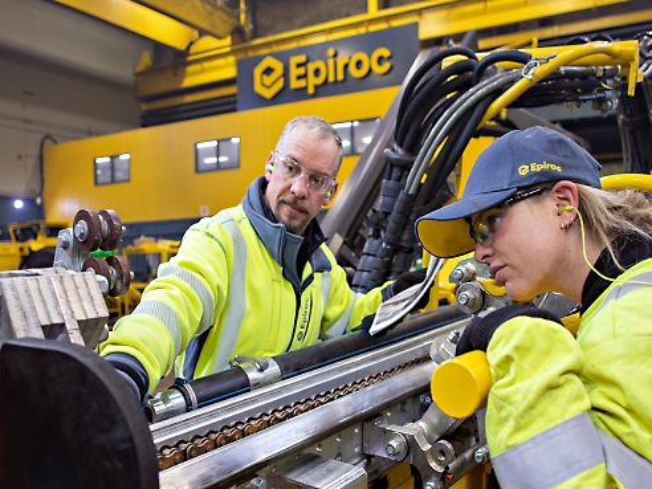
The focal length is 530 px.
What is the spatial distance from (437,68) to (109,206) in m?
11.6

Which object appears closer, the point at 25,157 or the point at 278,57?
the point at 278,57

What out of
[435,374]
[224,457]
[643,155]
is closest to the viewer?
[435,374]

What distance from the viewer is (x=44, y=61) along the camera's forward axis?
45.0ft

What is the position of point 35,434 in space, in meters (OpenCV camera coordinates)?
(-0.38, 0.25, 0.69)

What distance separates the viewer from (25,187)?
1356cm

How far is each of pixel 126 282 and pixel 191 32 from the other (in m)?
13.9

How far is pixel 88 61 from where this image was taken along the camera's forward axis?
1451cm

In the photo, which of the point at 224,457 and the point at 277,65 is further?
the point at 277,65

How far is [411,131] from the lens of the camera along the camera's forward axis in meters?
2.62

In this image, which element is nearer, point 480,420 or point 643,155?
point 480,420

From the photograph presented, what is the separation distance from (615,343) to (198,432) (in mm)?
768

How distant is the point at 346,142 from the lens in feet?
32.9

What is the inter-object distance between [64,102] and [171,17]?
477 centimetres

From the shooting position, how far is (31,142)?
13.6m

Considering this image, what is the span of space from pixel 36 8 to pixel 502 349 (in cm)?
1577

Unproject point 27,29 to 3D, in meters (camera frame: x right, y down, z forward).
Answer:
(-7.42, -5.33, 13.16)

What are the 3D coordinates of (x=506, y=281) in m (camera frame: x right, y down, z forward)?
(0.34, 0.07, 0.98)

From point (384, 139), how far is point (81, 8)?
9222 mm

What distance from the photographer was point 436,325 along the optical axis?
2.15m

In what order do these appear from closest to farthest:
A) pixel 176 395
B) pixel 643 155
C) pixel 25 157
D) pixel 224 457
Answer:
pixel 224 457, pixel 176 395, pixel 643 155, pixel 25 157

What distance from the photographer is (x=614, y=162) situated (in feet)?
30.6

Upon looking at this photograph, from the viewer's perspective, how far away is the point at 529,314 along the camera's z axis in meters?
0.81
